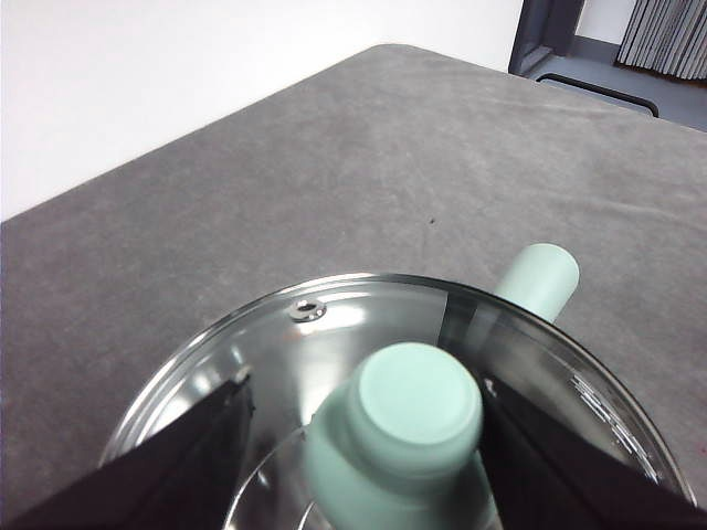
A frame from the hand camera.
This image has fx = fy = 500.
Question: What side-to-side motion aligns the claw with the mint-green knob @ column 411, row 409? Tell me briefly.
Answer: Roughly 1.0 centimeters to the right for the mint-green knob @ column 411, row 409.

